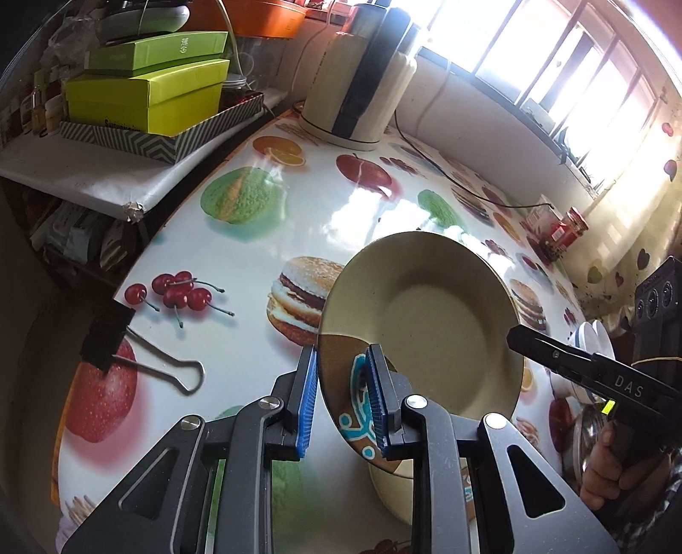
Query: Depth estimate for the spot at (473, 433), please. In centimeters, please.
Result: 6.4 cm
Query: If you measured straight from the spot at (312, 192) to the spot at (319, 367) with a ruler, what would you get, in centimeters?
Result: 20.9 cm
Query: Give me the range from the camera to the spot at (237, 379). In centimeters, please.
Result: 14.8 cm
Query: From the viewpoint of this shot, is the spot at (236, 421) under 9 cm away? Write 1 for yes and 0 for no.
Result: 1
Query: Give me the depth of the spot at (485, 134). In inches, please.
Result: 19.5 in
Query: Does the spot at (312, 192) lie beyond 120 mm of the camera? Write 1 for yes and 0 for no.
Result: 1
